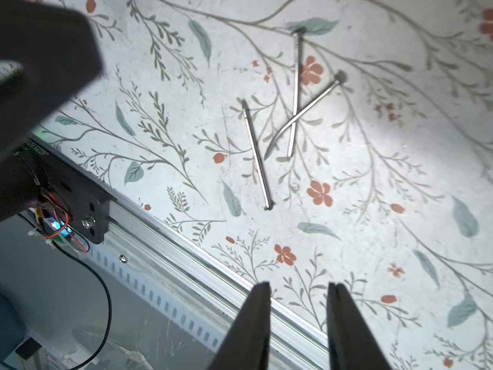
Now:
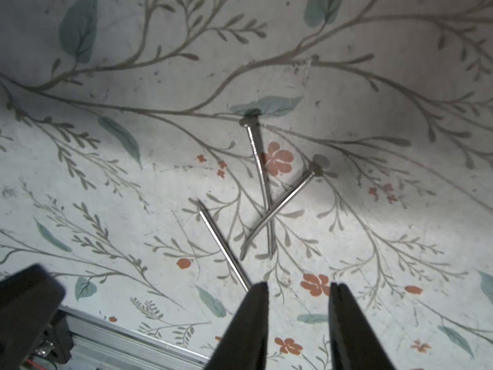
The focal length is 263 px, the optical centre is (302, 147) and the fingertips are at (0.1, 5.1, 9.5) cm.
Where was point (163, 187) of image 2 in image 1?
[220, 85]
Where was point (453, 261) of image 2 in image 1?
[433, 183]
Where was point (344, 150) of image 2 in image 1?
[362, 69]
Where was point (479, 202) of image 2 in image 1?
[459, 129]
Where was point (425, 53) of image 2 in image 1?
out of view
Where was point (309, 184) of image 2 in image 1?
[330, 96]
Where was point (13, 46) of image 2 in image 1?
out of view
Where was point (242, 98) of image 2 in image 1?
[296, 17]
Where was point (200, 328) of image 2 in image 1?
[216, 226]
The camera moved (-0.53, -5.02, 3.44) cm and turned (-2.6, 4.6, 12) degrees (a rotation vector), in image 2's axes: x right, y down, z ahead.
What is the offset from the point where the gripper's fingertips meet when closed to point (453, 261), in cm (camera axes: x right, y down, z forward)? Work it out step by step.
In image 1: (433, 183)
Lens distortion: small
With the camera's turn undone = (433, 183) rotated by (2.6, -4.6, -12) degrees = (411, 145)
Disparity in y = 145 - 261 = -116 px
Pixels from centre = 145 - 147 = -2 px
Depth = (focal length * move down - pixels from centre * move ahead) / disparity = (263 * (-5.02) - (-2) * 3.44) / (-116) = (-1320.26 - (-6.88)) / (-116) = -1313.38 / (-116) = 11.3 cm
Right of the camera ≈ 6.5 cm
Down from the camera ≈ 4.6 cm
From the fingertips = (right, down, depth) - fingertips = (6.5, 4.6, 11.3) - (0.1, 5.1, 9.5) = (6.4, -0.5, 1.8) cm
Between the fingers? no
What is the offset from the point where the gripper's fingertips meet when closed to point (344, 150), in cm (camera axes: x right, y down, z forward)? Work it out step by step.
In image 1: (362, 69)
Lens distortion: small
With the camera's turn undone = (362, 69) rotated by (2.6, -4.6, -12) degrees = (322, 48)
Disparity in y = 48 - 150 = -102 px
Pixels from centre = 48 - 147 = -99 px
Depth = (focal length * move down - pixels from centre * move ahead) / disparity = (263 * (-5.02) - (-99) * 3.44) / (-102) = (-1320.26 - (-340.56)) / (-102) = -979.7 / (-102) = 9.6 cm
Right of the camera = (x - centre x) * depth / focal length = (344 - 302) * 9.6 / 263 = 1.5 cm
Down from the camera = (y - centre y) * depth / focal length = (150 - 147) * 9.6 / 263 = 0.1 cm
From the fingertips = (right, down, depth) - fingertips = (1.5, 0.1, 9.6) - (0.1, 5.1, 9.5) = (1.4, -5.0, 0.1) cm
Between the fingers? no
